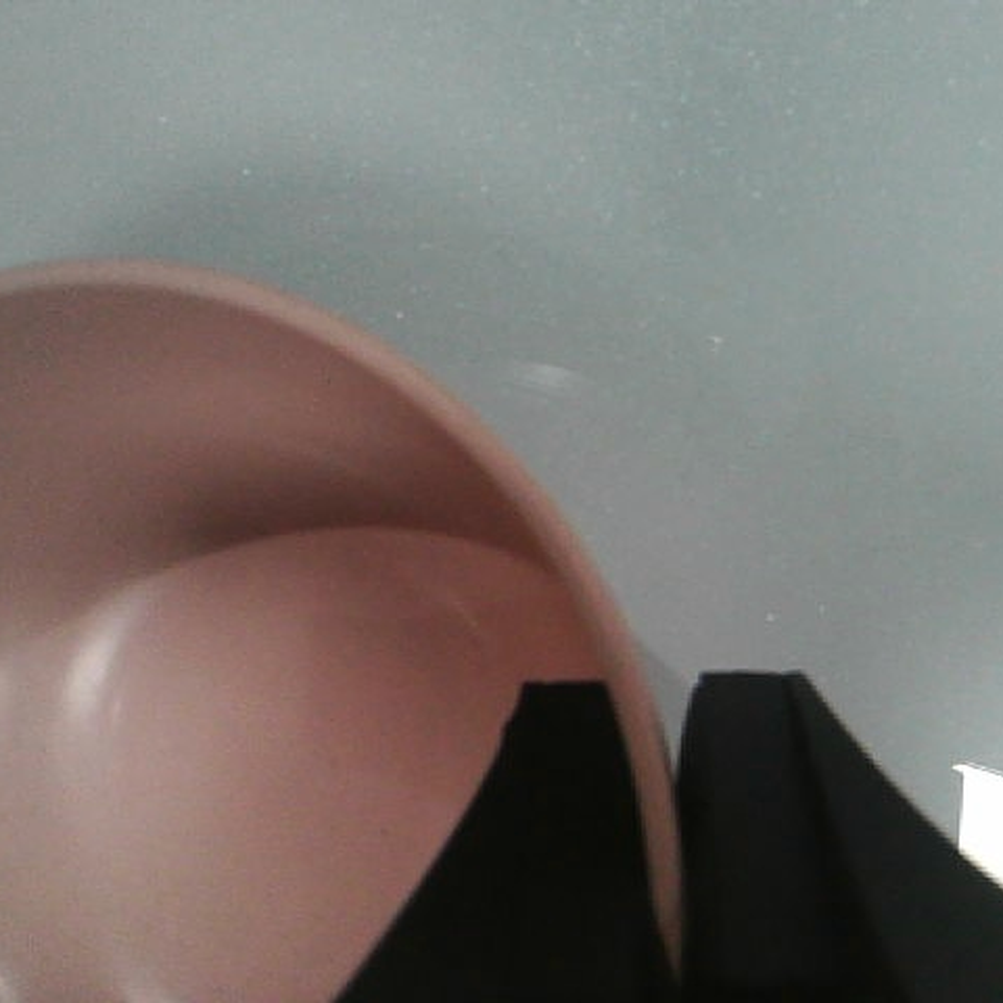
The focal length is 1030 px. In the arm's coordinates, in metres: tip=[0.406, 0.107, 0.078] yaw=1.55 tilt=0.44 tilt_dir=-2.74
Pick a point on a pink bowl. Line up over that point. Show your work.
Pink bowl: pixel (278, 586)
Where the gripper would land: (668, 759)
Offset right in the picture ~ -0.059 m
Offset up in the picture ~ 0.019 m
Picture right, in the arm's axes = (cos(yaw), sin(yaw)) = (cos(1.55), sin(1.55)) = (0.021, 1.000)
Picture up, in the arm's axes = (-sin(yaw), cos(yaw)) = (-1.000, 0.021)
Move = offset right * picture right + offset up * picture up = -0.059 * (0.021, 1.000) + 0.019 * (-1.000, 0.021) = (-0.020, -0.059) m
Goal = tip + move = (0.406, 0.107) + (-0.020, -0.059) = (0.386, 0.048) m
Distance to move = sqrt((-0.020)**2 + (-0.059)**2) = 0.062 m
Lined up to begin with (within 0.02 m)? 0.062 >= 0.02, so no
